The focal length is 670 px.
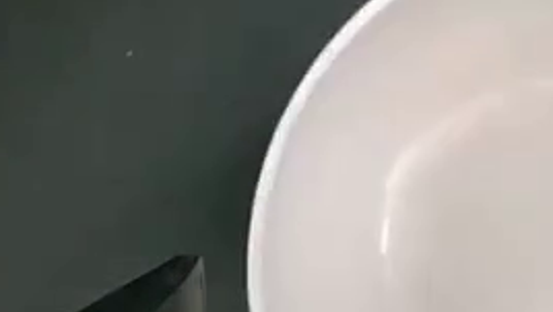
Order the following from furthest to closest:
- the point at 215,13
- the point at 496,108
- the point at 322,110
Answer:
the point at 215,13
the point at 496,108
the point at 322,110

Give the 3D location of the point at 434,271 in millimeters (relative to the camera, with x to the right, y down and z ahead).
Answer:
(46, 34, 190)

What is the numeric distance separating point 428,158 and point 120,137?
9.7 cm

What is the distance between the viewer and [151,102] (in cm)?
21.6

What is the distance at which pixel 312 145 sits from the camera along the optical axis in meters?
0.148

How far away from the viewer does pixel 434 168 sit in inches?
7.44

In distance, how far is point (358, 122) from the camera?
0.530 ft

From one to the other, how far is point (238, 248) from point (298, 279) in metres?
0.063

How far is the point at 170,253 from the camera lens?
0.714ft

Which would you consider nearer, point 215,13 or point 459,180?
point 459,180

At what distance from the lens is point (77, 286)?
0.723 ft

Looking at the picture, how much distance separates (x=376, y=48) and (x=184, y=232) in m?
0.100

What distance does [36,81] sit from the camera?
0.218 meters

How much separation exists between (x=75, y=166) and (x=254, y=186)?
5.7 centimetres

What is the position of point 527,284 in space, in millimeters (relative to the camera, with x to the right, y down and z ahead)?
(74, 38, 188)

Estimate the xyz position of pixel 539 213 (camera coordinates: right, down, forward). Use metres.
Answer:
(0.078, 0.017, 0.190)

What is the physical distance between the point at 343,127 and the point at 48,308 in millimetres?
123

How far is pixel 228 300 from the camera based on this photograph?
21.6cm

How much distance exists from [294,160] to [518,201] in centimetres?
8.4

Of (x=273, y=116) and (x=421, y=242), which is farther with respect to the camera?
(x=273, y=116)

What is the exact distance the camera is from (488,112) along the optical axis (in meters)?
0.186

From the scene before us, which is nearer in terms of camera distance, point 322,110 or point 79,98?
point 322,110

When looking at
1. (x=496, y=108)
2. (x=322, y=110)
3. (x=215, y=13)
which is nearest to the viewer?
(x=322, y=110)
